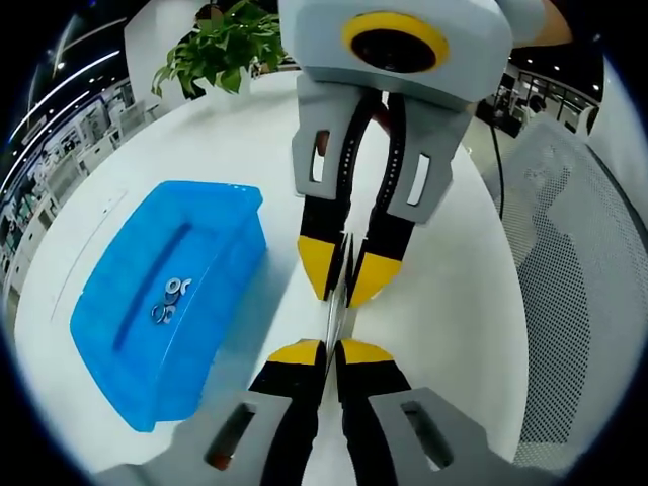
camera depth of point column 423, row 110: 7.5 cm
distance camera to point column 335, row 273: 12.6 cm
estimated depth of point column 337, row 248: 11.7 cm
